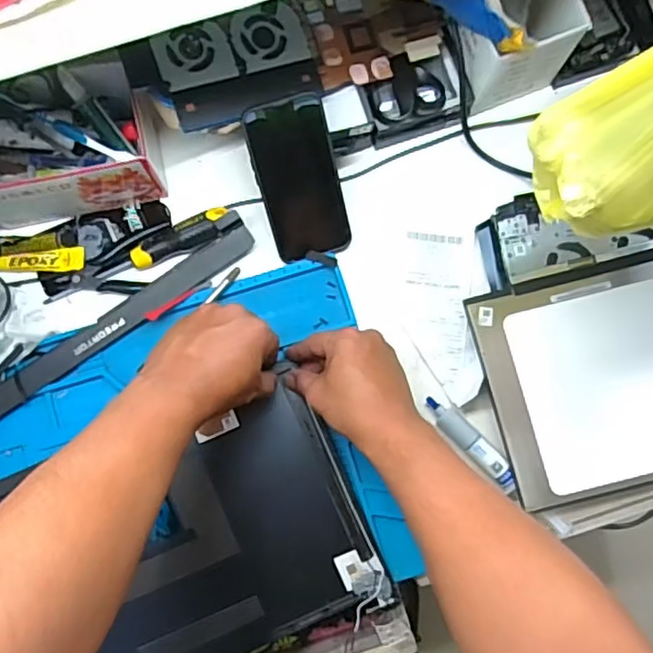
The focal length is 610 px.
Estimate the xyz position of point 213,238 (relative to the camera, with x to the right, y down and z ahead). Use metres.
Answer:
(-0.112, -0.086, 0.604)

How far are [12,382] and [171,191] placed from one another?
0.246m

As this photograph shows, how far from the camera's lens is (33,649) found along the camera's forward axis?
269 millimetres

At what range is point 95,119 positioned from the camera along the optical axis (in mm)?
568

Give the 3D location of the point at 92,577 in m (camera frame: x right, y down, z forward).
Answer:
(-0.124, 0.133, 0.314)

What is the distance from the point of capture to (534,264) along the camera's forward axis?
601mm

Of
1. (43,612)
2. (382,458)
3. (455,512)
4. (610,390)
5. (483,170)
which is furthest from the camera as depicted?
(483,170)

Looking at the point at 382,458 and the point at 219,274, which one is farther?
the point at 219,274

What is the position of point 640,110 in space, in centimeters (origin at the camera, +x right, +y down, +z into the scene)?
(16.9, -11.6, 34.1)

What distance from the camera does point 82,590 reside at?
0.305 meters

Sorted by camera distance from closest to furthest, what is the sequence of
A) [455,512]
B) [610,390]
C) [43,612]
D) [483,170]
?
[43,612] → [455,512] → [610,390] → [483,170]

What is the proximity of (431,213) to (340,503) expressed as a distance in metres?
0.303

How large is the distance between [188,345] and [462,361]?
27.4cm

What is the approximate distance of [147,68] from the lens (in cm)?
55.1

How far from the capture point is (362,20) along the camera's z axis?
1.998 feet

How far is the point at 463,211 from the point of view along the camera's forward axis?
0.631 metres

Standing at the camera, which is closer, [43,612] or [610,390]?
[43,612]

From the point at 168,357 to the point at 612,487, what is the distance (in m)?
0.415

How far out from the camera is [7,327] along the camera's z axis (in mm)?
597

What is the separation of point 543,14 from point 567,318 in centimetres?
29.8

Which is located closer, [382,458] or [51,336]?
[382,458]

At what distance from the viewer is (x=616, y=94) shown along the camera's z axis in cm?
34.9

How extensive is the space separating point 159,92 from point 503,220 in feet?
1.125
